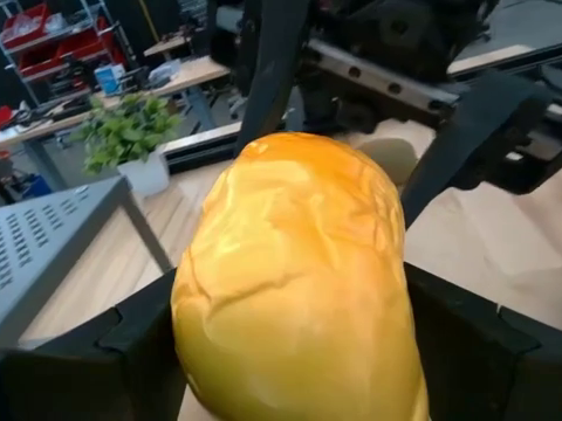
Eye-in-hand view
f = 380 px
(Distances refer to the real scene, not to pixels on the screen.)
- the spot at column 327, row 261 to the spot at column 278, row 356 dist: 2.0 cm
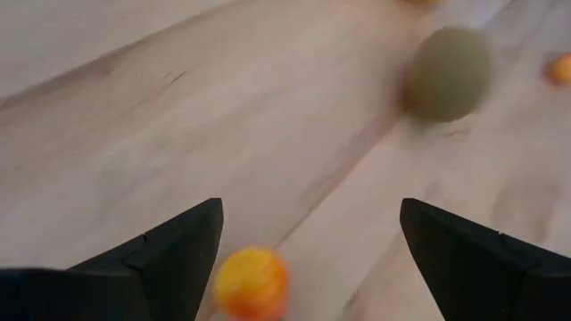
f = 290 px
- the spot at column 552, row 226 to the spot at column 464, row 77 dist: 15.5 cm
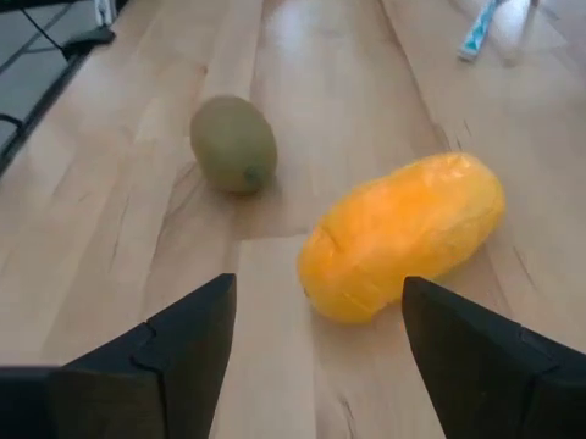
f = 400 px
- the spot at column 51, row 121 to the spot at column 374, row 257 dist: 33.8 cm
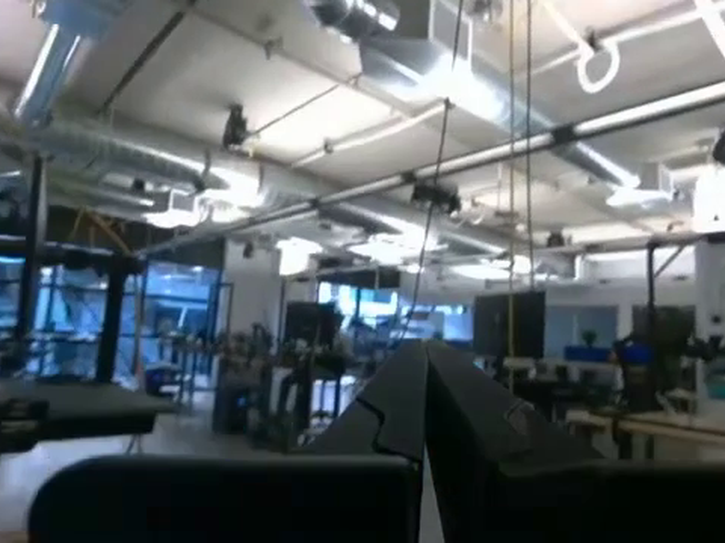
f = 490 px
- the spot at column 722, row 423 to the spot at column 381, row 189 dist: 326.3 cm
